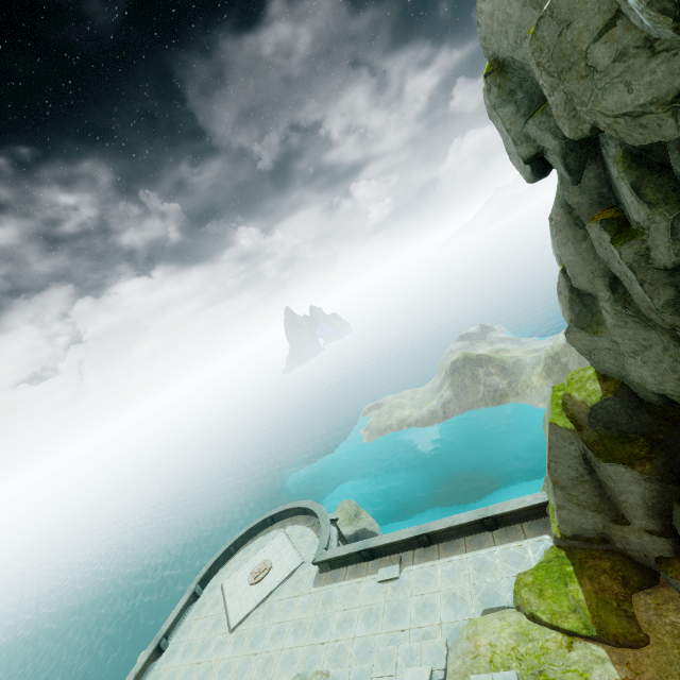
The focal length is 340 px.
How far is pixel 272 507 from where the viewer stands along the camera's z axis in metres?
68.1

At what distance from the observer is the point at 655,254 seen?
7.27 m

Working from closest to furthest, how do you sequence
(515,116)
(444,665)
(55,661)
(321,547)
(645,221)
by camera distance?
(645,221)
(515,116)
(444,665)
(321,547)
(55,661)

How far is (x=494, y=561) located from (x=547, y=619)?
393cm

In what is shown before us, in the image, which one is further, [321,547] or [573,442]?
[321,547]

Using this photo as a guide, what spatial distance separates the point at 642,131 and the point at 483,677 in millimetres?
16032

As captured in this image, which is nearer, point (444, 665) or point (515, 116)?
point (515, 116)

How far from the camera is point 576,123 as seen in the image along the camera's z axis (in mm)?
6797

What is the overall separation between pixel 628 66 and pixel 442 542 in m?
20.4

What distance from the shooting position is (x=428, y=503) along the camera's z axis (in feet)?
145

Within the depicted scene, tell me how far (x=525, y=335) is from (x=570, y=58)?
81.0 metres

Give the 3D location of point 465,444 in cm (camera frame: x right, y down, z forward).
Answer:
(1798, 1495, 4856)

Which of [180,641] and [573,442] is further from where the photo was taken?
[180,641]

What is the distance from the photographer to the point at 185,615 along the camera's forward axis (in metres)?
24.6

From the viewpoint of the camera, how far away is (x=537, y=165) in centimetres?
1019

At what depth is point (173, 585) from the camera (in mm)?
66625

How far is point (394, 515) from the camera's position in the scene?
148 ft

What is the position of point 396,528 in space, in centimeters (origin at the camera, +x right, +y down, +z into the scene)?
(640, 2123, 3828)

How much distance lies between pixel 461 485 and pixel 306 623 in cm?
3242

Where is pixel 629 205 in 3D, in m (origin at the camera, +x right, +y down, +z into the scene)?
(6.26, -2.90, 7.35)

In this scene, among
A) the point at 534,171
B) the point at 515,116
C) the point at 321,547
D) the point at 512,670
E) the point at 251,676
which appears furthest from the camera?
the point at 321,547

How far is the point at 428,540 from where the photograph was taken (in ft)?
61.6

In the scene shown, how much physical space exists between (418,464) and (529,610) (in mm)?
39541
